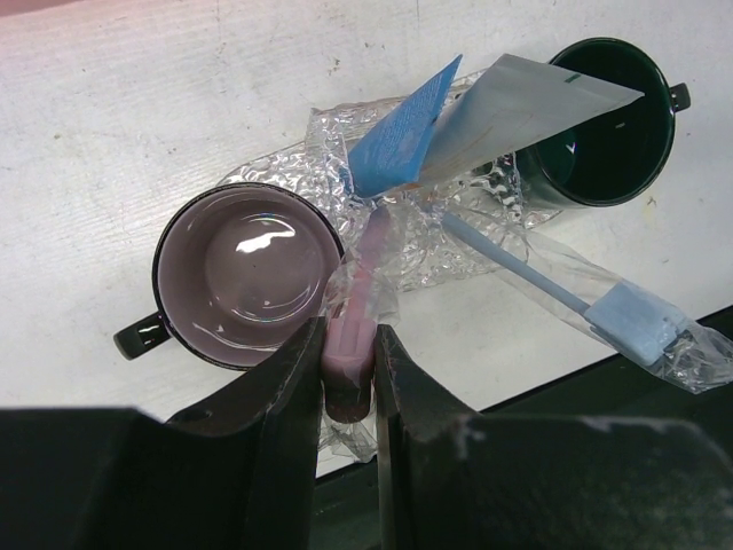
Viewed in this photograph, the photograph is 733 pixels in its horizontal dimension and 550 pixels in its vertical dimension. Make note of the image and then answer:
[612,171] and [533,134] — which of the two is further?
[612,171]

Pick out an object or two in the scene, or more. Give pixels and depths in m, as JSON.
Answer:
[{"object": "mauve cup", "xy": [246, 268], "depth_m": 0.288}, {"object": "tray", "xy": [275, 170], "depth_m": 0.294}, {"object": "pink wrapped toothbrush", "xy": [367, 283], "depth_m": 0.157}]

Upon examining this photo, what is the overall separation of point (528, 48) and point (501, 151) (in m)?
0.18

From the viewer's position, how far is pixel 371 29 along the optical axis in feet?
0.98

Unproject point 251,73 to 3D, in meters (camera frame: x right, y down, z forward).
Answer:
(-0.073, -0.133, 0.288)

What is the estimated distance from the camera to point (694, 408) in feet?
1.22

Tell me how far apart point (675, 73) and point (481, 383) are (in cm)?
28.0

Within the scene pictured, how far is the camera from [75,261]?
280 mm

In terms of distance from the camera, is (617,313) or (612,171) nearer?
(617,313)

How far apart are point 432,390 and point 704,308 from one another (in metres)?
0.39

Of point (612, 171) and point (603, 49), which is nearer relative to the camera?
point (603, 49)

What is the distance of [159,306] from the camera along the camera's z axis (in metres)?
0.20

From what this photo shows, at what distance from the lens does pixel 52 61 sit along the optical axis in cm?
26.8

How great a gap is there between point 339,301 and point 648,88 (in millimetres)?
225

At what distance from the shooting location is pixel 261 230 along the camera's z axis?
0.28m

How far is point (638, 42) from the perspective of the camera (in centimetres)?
33.4

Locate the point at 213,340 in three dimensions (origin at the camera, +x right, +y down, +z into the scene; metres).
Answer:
(-0.072, 0.029, 0.214)

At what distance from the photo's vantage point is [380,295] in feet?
0.51
